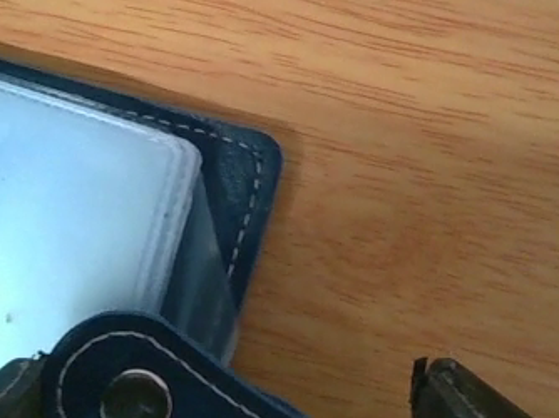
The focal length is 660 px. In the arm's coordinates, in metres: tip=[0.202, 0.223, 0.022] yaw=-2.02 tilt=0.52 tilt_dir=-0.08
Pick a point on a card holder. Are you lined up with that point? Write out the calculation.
Card holder: pixel (228, 163)
Spot straight below the gripper: (233, 395)
Offset right in the image ~ -0.003 m
Offset up in the image ~ 0.034 m
Image right, in the arm's axes = (cos(yaw), sin(yaw)) = (cos(-2.02), sin(-2.02)) = (-0.434, -0.901)
Image up, in the arm's axes = (-sin(yaw), cos(yaw)) = (0.901, -0.434)
Move = offset right * image right + offset up * image up = -0.003 * (-0.434, -0.901) + 0.034 * (0.901, -0.434) = (0.032, -0.012) m
Target = tip + move = (0.202, 0.223) + (0.032, -0.012) = (0.234, 0.211) m
Distance to move = sqrt(0.032**2 + (-0.012)**2) = 0.034 m
Lined up (within 0.02 m)? 0.034 >= 0.02, so no
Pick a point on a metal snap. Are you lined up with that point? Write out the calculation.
Metal snap: pixel (136, 402)
Spot straight below the gripper: (233, 395)
Offset right in the image ~ -0.008 m
Offset up in the image ~ 0.004 m
Image right, in the arm's axes = (cos(yaw), sin(yaw)) = (cos(-2.02), sin(-2.02)) = (-0.434, -0.901)
Image up, in the arm's axes = (-sin(yaw), cos(yaw)) = (0.901, -0.434)
Move = offset right * image right + offset up * image up = -0.008 * (-0.434, -0.901) + 0.004 * (0.901, -0.434) = (0.007, 0.005) m
Target = tip + move = (0.202, 0.223) + (0.007, 0.005) = (0.209, 0.228) m
Distance to move = sqrt(0.007**2 + 0.005**2) = 0.009 m
Lined up (within 0.02 m)? 0.009 < 0.02, so yes
